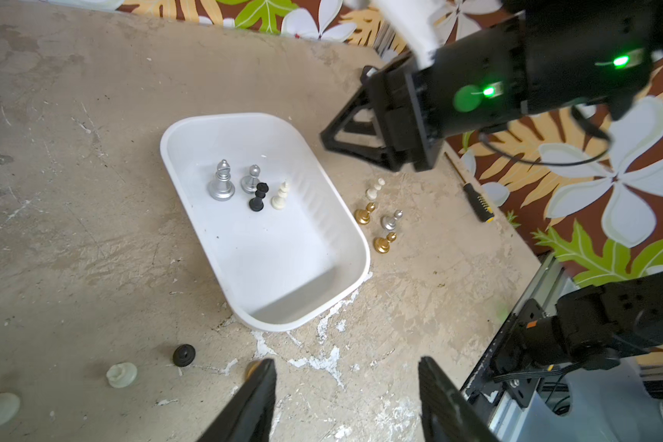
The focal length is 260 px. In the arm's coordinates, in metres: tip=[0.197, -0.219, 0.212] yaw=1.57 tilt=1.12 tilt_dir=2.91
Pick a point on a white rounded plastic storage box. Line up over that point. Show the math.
White rounded plastic storage box: pixel (280, 255)
Spot straight below the gripper: (257, 399)
Gap right in the image ≈ 0.000 m
Gap up in the image ≈ 0.143 m
Image right, in the arm's axes = (cos(yaw), sin(yaw)) = (cos(1.57), sin(1.57)) = (0.001, 1.000)
Image up, in the arm's axes = (-sin(yaw), cos(yaw)) = (-1.000, 0.001)
Move = gap right × image right + gap up × image up = 0.000 × (0.001, 1.000) + 0.143 × (-1.000, 0.001) = (-0.143, 0.000) m
Target = tip + move = (0.197, -0.219) + (-0.143, 0.000) = (0.054, -0.219) m
Distance to move = √((-0.143)² + 0.000²) = 0.143 m
Already lined up (within 0.02 m)? 0.143 ≥ 0.02, so no
